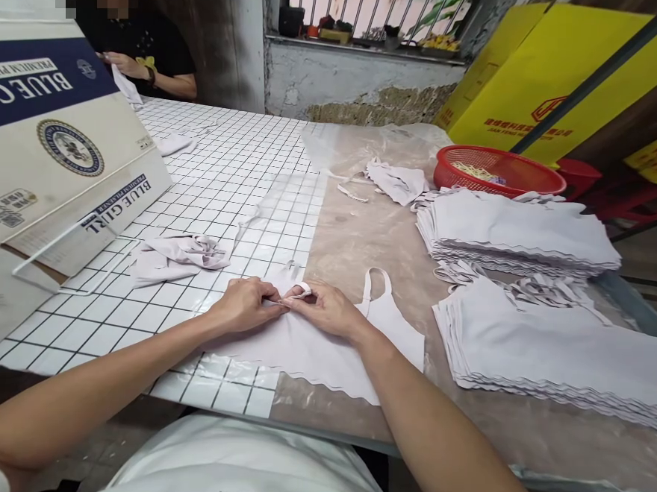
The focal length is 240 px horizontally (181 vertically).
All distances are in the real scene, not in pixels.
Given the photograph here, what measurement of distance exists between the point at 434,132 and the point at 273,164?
22.74 inches

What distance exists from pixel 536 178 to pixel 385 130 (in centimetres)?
54.2

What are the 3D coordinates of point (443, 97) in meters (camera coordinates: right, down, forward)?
(0.734, -1.309, 1.712)

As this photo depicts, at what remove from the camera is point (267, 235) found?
1.540 feet

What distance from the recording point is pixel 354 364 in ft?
1.067

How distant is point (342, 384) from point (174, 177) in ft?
2.194

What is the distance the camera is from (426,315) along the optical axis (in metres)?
0.418

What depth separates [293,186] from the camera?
24.23 inches

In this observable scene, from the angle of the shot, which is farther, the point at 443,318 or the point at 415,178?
the point at 415,178

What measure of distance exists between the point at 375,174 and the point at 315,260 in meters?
0.431

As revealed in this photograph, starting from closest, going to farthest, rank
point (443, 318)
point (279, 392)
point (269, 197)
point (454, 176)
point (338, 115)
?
point (279, 392), point (443, 318), point (269, 197), point (454, 176), point (338, 115)

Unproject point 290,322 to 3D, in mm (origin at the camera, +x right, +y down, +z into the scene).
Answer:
(-59, 151, 347)

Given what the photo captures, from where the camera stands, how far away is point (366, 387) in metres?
0.311

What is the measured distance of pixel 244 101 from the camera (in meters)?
1.653

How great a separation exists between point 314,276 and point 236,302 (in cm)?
16.4

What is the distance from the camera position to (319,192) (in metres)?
0.616

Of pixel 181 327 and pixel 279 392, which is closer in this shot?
pixel 181 327

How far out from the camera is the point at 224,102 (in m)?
1.634

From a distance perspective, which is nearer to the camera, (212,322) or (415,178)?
(212,322)

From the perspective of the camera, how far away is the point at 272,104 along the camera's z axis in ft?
5.679

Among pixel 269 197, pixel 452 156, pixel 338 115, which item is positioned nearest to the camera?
pixel 269 197

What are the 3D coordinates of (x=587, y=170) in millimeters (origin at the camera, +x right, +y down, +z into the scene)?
(1523, -605, 1697)

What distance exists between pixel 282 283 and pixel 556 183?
783mm
